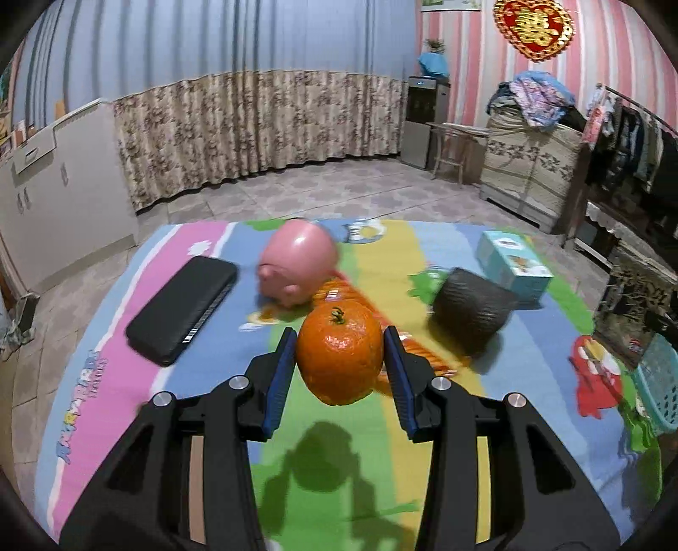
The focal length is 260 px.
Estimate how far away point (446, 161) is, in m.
2.285
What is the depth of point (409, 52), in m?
2.112
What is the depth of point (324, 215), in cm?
153.4
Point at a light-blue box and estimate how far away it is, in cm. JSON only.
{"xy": [509, 262], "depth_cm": 27.6}
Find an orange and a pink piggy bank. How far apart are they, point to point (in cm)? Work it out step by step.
Orange: pixel (340, 343), depth ~ 10.4 cm
Pink piggy bank: pixel (300, 257), depth ~ 24.5 cm
Difference in the image plane ~ 5.5 cm
Depth difference = 24.5 - 10.4 = 14.1 cm
Straight-line distance = sqrt(difference in the image plane**2 + depth difference**2) = sqrt(5.5**2 + 14.1**2) = 15.1 cm
